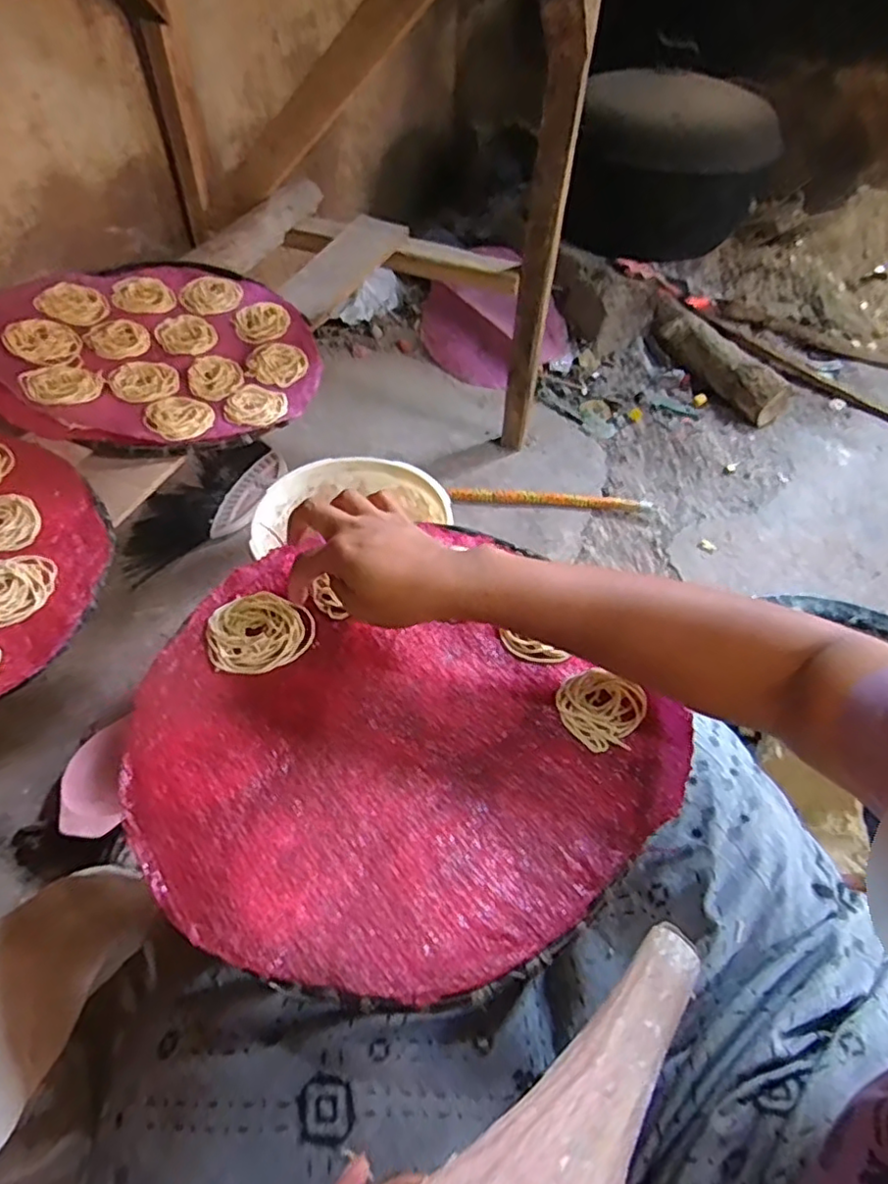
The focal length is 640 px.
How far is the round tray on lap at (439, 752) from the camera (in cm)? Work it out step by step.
Endpoints: (131, 699), (610, 887)
Real size ≈ 35.3 cm
Size in the image = √((610 - 131)² + (887 - 699)²) = 515 px
Distance = focal length · real size / size in the image = 640 · 35.3 / 515 = 43.9 cm
